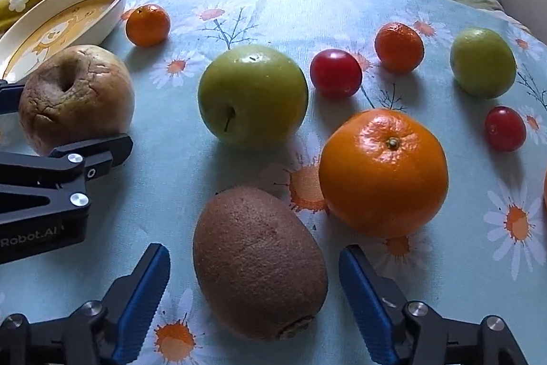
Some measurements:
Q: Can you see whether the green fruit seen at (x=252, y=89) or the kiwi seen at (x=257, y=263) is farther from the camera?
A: the green fruit
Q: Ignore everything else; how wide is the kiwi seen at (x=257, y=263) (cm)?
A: 4.7 centimetres
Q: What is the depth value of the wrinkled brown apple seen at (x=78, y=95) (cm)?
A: 12.3 centimetres
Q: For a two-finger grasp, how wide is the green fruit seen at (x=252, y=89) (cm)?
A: 5.2 centimetres
